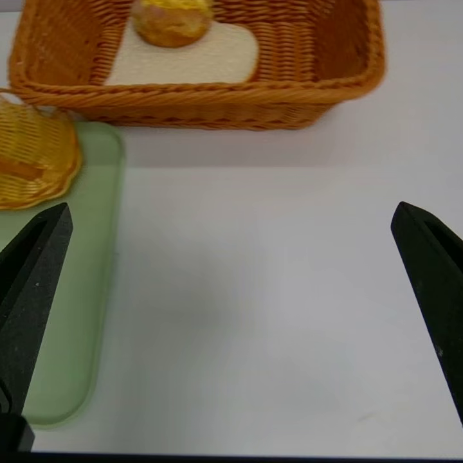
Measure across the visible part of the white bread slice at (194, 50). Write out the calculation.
True size ~ 13.0 cm
Endpoints: (118, 52), (258, 49)
Size in the image = sqrt((258 - 118)**2 + (52 - 49)**2) = 140 px
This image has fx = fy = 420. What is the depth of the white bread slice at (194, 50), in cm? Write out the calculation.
Depth = focal length * true size / size in the image = 420 * 13.0 / 140 = 39.0 cm
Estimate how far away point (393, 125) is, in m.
0.389
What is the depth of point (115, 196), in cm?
37.8
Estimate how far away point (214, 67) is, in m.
0.370
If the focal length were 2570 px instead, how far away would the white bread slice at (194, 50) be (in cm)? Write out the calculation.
Depth = focal length * true size / size in the image = 2570 * 13.0 / 140 = 238.6 cm
